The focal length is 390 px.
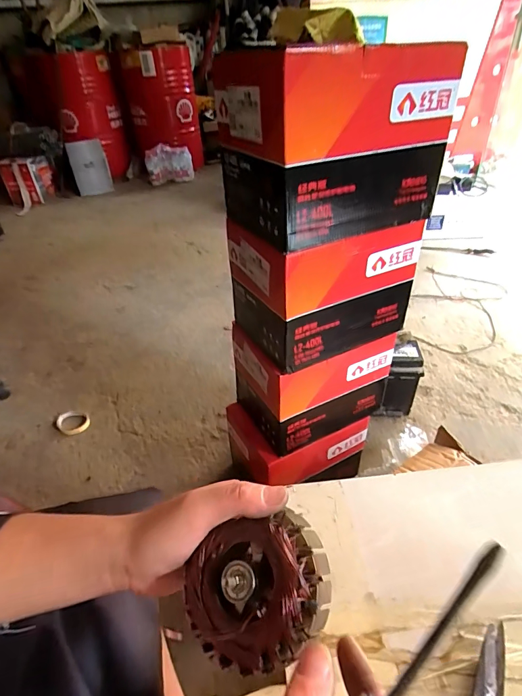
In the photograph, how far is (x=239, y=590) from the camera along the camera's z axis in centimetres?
22.1

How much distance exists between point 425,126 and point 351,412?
19.26 inches

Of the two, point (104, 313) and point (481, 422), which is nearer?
point (481, 422)

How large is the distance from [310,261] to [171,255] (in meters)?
1.585

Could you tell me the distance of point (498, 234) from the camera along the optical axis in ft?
5.892

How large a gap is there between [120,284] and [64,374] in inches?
23.36

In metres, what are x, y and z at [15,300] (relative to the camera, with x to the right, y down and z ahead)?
(-1.117, -0.217, 1.764)

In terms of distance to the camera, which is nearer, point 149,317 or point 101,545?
point 101,545

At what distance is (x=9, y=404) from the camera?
1.214m

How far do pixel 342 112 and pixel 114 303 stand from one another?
1432 millimetres

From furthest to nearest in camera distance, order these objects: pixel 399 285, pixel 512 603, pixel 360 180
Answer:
1. pixel 399 285
2. pixel 360 180
3. pixel 512 603

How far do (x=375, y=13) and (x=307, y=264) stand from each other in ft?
6.391

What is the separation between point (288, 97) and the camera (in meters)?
0.364

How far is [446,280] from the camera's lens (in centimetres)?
158.0

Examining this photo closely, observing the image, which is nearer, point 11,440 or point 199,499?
point 199,499

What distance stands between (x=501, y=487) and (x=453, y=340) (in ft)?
3.284

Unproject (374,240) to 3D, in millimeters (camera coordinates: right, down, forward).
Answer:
(158, -149, 539)

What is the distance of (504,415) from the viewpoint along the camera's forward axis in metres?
1.018

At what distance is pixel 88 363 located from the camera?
4.343 feet

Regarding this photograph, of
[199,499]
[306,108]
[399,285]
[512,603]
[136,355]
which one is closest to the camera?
[199,499]

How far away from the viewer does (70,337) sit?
1.459 metres

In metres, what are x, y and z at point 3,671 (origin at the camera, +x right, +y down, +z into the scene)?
(-0.181, 0.228, 0.272)

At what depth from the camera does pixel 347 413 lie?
755 millimetres
